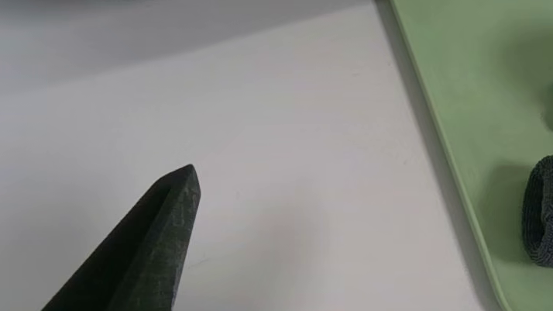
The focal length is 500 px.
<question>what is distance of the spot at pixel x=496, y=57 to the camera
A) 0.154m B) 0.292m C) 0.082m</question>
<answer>B</answer>
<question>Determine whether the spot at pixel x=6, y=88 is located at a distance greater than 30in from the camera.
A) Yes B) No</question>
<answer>B</answer>
